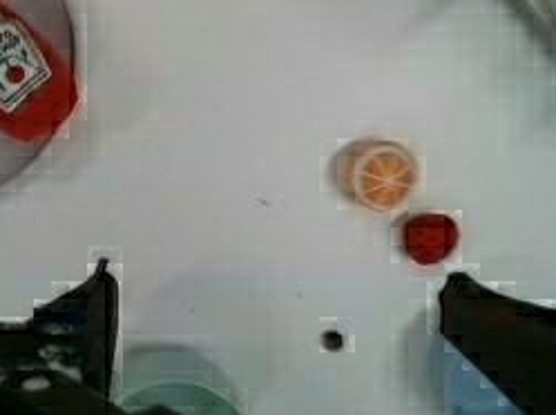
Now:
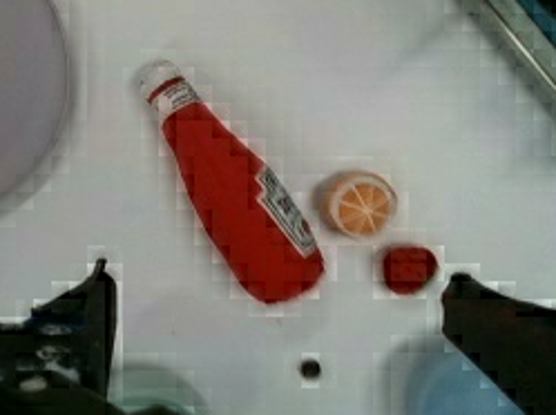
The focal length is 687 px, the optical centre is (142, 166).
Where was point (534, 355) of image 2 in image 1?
on the gripper
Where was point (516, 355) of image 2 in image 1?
on the gripper
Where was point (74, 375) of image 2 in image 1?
on the gripper
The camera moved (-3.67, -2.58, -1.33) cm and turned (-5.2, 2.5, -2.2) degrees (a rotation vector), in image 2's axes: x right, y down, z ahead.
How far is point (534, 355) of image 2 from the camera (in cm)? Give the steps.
Match in image 1: it moves with the camera, so can't triangulate
Depth by eye ≈ 13.8 cm
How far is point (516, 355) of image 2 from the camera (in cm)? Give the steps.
Match in image 1: it moves with the camera, so can't triangulate
Depth by eye ≈ 14.6 cm
